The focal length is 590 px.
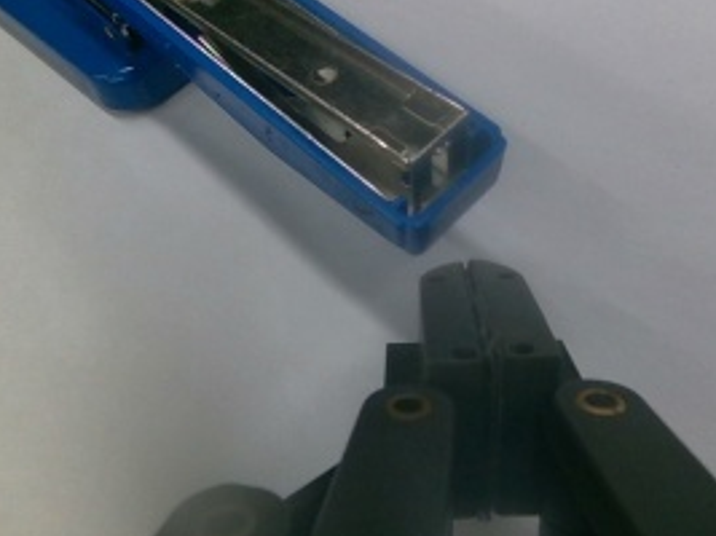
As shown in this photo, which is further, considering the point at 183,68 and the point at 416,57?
the point at 416,57

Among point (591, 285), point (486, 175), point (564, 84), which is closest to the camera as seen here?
point (486, 175)

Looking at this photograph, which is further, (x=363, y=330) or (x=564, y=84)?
(x=564, y=84)

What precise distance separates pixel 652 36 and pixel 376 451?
138 mm

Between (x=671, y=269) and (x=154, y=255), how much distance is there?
0.366 feet

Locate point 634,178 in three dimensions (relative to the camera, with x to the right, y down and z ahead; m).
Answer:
(0.064, -0.021, 0.129)

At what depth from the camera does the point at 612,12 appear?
0.150m

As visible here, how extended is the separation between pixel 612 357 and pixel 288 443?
0.066 m

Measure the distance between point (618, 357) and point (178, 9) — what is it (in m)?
0.110

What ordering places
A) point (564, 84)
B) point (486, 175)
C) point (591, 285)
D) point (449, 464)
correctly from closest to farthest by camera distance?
1. point (449, 464)
2. point (486, 175)
3. point (591, 285)
4. point (564, 84)

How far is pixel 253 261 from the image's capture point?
12.8 centimetres

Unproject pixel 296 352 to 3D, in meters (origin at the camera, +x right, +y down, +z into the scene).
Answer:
(-0.012, 0.017, 0.119)

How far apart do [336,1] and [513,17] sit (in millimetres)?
47

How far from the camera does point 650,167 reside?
13.0 cm

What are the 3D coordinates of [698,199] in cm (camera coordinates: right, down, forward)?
(7.7, -1.6, 12.5)

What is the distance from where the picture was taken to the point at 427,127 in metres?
0.090

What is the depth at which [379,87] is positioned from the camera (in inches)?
3.79

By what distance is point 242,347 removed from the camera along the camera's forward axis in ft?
0.396

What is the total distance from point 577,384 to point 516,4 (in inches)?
4.73

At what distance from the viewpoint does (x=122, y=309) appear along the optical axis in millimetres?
127

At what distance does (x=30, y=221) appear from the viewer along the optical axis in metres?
0.137

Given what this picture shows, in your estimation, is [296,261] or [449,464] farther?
[296,261]

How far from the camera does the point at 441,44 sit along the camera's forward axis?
14.9 cm
